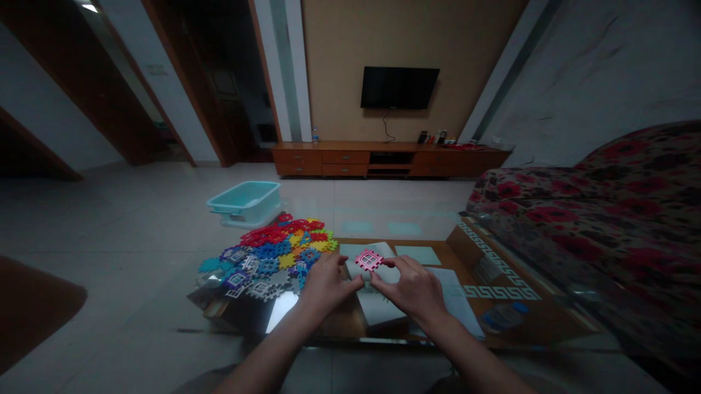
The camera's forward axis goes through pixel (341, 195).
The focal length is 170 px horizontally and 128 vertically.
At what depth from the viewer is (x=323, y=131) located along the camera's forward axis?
6.342 feet

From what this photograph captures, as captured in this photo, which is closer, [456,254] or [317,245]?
[317,245]

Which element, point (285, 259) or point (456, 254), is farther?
point (456, 254)

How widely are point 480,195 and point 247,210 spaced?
4.796 feet

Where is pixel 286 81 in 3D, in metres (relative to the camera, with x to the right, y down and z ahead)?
(-0.512, -1.417, 1.584)

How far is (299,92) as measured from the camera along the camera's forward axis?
1673 millimetres

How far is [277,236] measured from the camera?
0.550 m

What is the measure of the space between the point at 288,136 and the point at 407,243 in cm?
194.1

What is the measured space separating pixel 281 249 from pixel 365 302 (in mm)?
371

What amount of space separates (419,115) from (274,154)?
1.702 m

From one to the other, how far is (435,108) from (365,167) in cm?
112.3

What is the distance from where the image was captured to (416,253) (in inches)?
21.19

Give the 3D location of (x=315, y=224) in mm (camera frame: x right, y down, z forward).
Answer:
(-99, 143, 639)

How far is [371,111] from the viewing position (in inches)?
72.94

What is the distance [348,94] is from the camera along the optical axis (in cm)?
171.3

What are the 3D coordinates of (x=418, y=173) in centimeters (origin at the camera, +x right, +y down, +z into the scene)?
(84.7, -33.6, 186.7)

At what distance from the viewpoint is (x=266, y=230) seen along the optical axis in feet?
1.929

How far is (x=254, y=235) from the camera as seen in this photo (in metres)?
0.560

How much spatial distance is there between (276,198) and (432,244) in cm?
92.4

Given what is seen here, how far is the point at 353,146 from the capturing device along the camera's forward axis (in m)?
1.950
